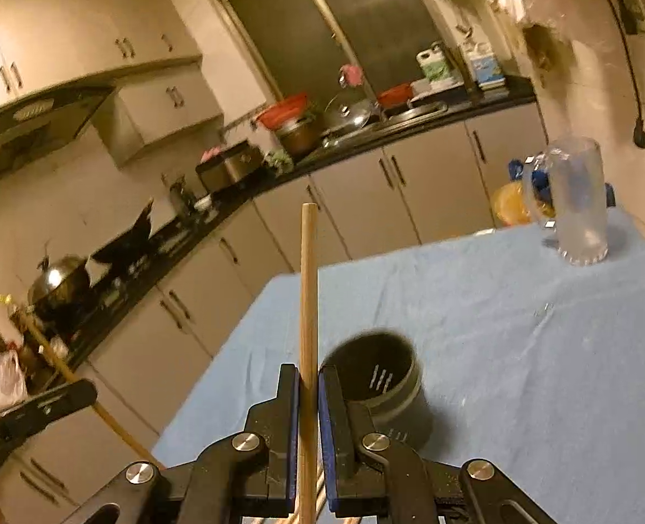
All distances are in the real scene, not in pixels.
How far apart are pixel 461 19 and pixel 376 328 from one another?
1707 mm

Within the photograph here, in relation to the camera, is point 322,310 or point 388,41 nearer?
point 322,310

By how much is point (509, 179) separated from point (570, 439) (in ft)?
4.257

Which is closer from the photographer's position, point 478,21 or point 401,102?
point 478,21

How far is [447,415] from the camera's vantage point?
0.934 feet

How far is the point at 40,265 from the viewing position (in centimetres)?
96.7

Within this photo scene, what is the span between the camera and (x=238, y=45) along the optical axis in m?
1.748

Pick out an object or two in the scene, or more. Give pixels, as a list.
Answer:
- clear glass mug [573, 202]

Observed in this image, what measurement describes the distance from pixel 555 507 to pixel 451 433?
0.408 feet

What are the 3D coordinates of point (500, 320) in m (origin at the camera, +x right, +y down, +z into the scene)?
(0.208, 0.064, 0.355)

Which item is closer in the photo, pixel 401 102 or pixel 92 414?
pixel 92 414

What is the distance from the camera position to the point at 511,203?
2.558 ft

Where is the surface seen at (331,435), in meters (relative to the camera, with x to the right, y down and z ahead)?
(0.003, 0.044, 0.079)

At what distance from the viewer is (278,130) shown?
179.4 centimetres

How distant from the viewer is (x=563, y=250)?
382 millimetres

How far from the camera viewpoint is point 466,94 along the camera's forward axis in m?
1.427

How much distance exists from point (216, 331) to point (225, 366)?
2.789ft

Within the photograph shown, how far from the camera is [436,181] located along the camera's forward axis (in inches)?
53.89
